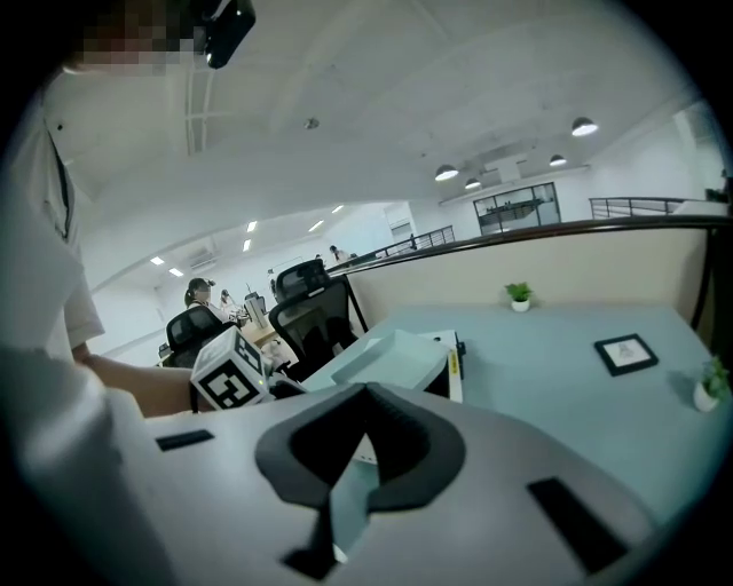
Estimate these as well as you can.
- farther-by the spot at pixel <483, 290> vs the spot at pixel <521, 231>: 15.2cm
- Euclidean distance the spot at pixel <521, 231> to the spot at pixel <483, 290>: 26.3cm
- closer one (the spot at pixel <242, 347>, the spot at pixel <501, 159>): The spot at pixel <242, 347>
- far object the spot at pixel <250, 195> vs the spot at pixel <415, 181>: The spot at pixel <415, 181>
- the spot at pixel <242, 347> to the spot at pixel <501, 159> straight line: 688.1cm
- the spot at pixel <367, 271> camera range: 104.3cm
